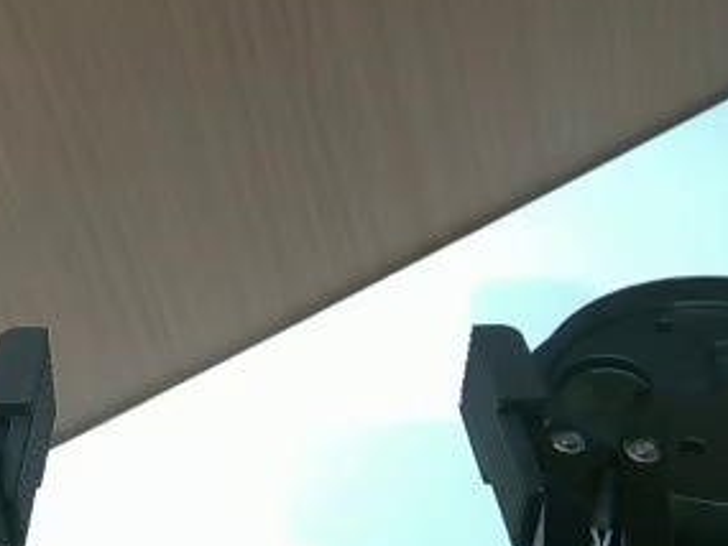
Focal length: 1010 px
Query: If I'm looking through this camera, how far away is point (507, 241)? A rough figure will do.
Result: 0.48 metres
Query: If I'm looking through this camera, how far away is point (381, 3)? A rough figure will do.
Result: 0.42 metres
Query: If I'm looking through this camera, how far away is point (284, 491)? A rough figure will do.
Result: 0.37 metres
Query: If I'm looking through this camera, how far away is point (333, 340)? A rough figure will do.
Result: 0.44 metres
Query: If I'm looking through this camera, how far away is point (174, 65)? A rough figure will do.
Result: 0.38 metres
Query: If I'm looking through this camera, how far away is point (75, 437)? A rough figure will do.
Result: 0.42 metres
